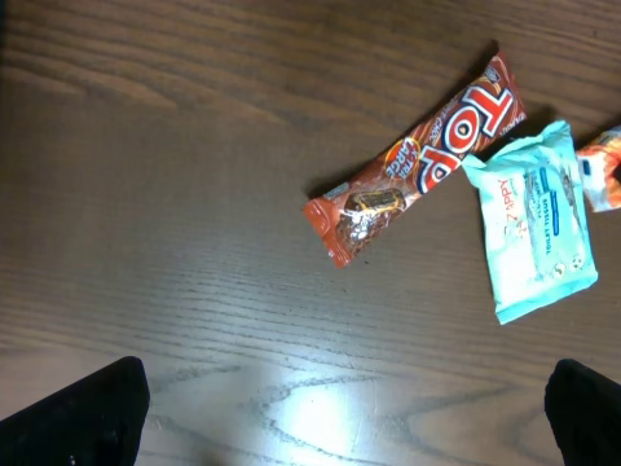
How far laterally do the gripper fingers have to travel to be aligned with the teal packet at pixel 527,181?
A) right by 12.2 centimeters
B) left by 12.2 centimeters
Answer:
A)
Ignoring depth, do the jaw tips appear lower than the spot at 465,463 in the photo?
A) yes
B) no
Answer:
B)
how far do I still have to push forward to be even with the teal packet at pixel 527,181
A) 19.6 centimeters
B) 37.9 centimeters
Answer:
A)
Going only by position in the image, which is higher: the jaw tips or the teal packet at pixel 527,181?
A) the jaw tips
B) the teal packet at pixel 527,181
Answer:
B)
